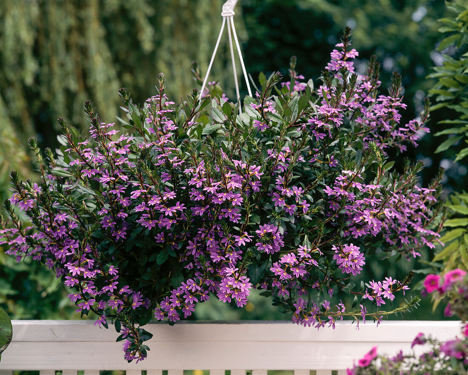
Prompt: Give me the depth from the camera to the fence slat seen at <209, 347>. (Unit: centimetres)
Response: Depth: 100.5 cm.

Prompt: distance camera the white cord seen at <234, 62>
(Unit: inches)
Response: About 41.9 in from the camera.

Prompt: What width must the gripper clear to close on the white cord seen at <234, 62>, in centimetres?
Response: Just about 0.5 cm.

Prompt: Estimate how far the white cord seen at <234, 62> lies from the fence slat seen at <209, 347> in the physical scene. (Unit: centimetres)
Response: Somewhere around 53.4 cm.

